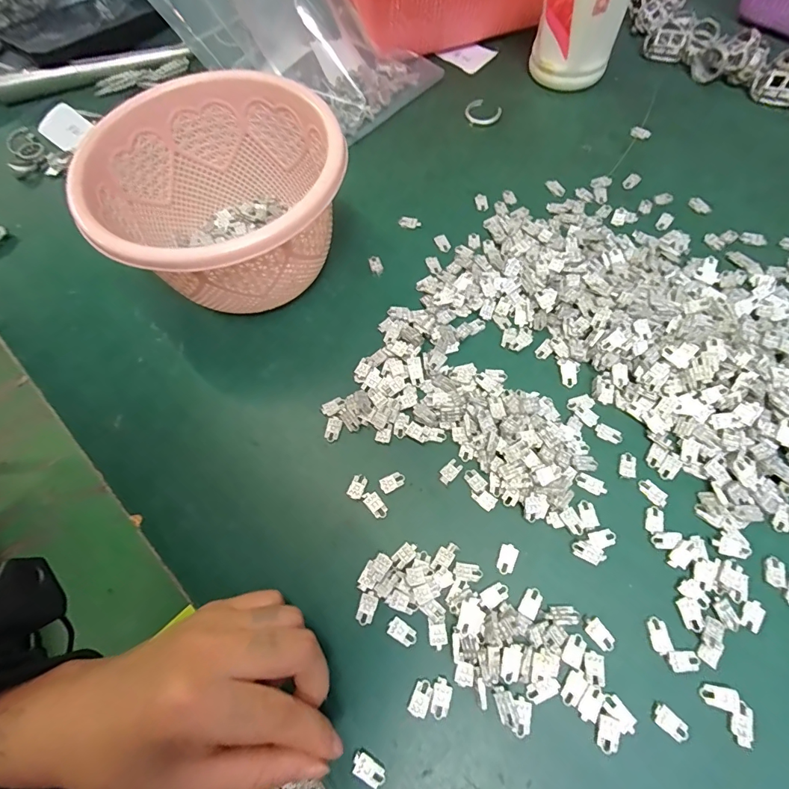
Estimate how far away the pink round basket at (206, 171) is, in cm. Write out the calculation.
Edge pixels: (65, 185), (341, 185)
Physical span ≈ 17.6 cm
Span in pixels = 341 - 65 = 276 px
Focal length ≈ 420 px
Distance = focal length × physical span / span in pixels = 420 × 17.6 / 276 = 26.8 cm
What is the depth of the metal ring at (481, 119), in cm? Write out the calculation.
Edge pixels: (464, 113), (502, 113)
Physical span ≈ 3.3 cm
Span in pixels = 502 - 464 = 38 px
Distance = focal length × physical span / span in pixels = 420 × 3.3 / 38 = 36.5 cm
